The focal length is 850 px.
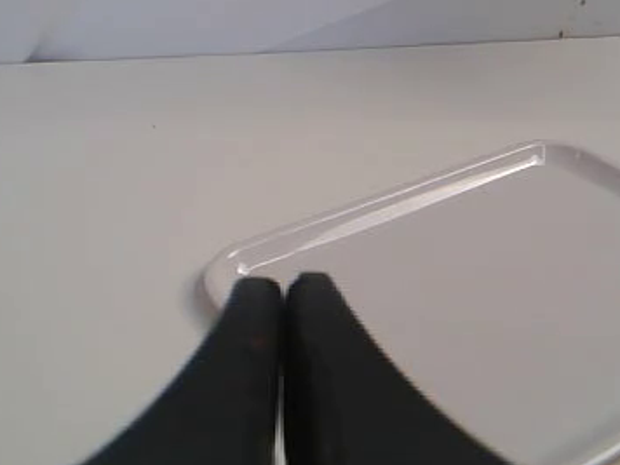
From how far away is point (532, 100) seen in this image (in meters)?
0.63

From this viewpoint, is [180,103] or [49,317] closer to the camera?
[49,317]

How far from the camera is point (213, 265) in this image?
0.46m

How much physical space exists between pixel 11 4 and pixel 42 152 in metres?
0.16

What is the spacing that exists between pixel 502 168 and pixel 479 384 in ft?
0.66

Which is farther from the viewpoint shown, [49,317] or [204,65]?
[204,65]

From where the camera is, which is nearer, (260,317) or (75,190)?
(260,317)

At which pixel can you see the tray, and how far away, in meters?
[559, 288], 0.451 meters

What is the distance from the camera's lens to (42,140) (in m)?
0.59

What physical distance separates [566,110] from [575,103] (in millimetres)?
13

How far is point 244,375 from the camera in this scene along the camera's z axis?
9.5 cm

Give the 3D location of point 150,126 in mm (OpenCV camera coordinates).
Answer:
(-114, -76, 604)

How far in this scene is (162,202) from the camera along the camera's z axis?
51.9cm

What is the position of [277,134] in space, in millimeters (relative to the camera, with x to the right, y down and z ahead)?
(-22, -68, 591)

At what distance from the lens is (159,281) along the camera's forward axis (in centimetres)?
45.5

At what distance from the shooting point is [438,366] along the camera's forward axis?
0.40 meters

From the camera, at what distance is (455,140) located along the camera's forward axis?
57.9cm

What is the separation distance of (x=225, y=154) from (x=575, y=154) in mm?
229
